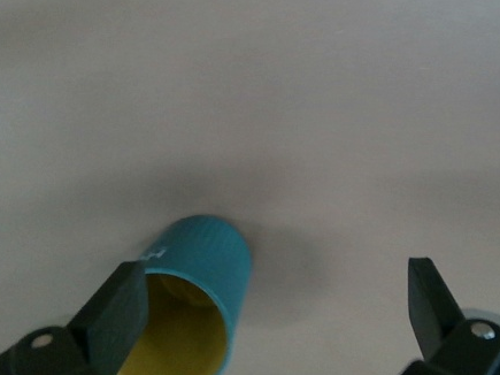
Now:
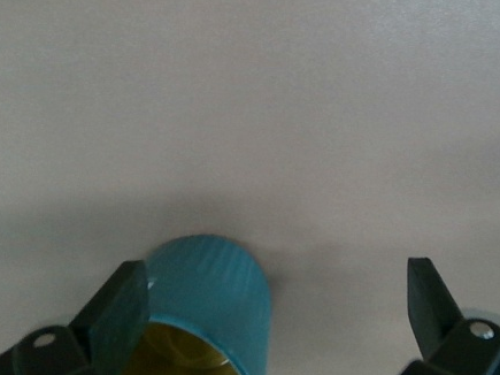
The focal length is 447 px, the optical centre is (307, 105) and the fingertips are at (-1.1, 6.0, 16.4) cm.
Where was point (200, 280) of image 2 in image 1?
[199, 246]
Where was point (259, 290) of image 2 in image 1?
[244, 257]
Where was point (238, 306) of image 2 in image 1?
[227, 269]
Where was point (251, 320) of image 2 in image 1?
[232, 279]
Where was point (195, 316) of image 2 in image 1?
[197, 274]
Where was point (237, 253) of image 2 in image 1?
[226, 229]
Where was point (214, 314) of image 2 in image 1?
[209, 273]
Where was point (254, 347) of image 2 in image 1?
[235, 300]
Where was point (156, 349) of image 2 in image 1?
[173, 294]
